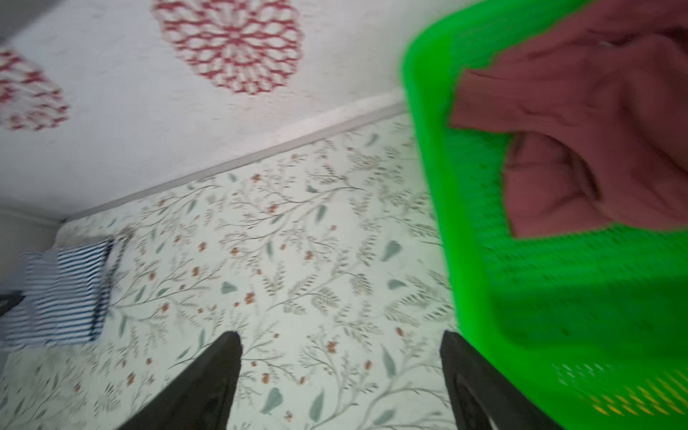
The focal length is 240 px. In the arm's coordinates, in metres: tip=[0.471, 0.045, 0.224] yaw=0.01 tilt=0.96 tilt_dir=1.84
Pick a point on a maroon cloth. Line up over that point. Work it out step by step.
Maroon cloth: pixel (588, 87)
Spot straight below the gripper: (405, 340)
Offset right in the picture ≈ 0.227 m
Offset up in the picture ≈ 0.235 m
Picture right, in the arm's axes = (cos(yaw), sin(yaw)) = (cos(0.01), sin(0.01)) = (1.000, 0.010)
Picture up, in the arm's axes = (-sin(yaw), cos(yaw)) = (-0.010, 1.000)
Move = offset right × picture right + offset up × picture up = 0.227 × (1.000, 0.010) + 0.235 × (-0.010, 1.000) = (0.225, 0.237) m
Goal = tip + move = (0.471, 0.045) + (0.225, 0.237) = (0.696, 0.282) m
Distance to move = √(0.225² + 0.237²) = 0.327 m
Lined up to begin with (within 0.02 m)? 0.327 ≥ 0.02, so no
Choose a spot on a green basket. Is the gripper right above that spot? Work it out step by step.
Green basket: pixel (572, 311)
Spot straight below the gripper: (405, 340)
Offset right in the picture ≈ 0.159 m
Offset up in the picture ≈ 0.024 m
Picture right, in the arm's axes = (cos(yaw), sin(yaw)) = (cos(0.01), sin(0.01)) = (1.000, 0.010)
Picture up, in the arm's axes = (-sin(yaw), cos(yaw)) = (-0.010, 1.000)
Move = offset right × picture right + offset up × picture up = 0.159 × (1.000, 0.010) + 0.024 × (-0.010, 1.000) = (0.159, 0.026) m
Goal = tip + move = (0.471, 0.045) + (0.159, 0.026) = (0.630, 0.071) m
Distance to move = √(0.159² + 0.026²) = 0.161 m
Lined up (within 0.02 m)? 0.161 ≥ 0.02, so no
